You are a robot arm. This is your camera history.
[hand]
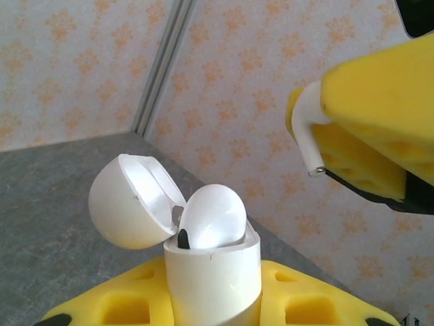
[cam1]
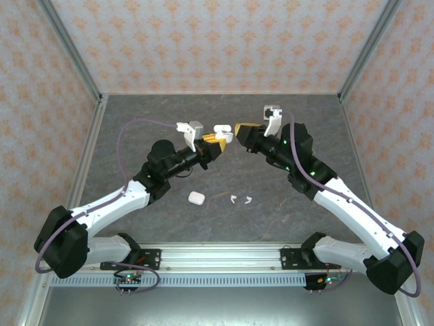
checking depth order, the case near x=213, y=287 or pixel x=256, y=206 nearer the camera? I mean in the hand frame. case near x=213, y=287
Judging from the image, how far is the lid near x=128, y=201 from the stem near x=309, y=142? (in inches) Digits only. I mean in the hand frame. 3.1
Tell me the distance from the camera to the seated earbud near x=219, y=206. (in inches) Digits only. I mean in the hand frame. 2.9
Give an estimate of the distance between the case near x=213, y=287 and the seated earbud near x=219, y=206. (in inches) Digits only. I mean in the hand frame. 0.7
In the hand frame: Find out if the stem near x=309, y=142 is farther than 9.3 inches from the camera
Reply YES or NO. NO.
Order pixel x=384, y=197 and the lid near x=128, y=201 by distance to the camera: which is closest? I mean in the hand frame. lid near x=128, y=201
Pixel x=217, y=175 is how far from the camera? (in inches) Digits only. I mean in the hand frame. 31.9
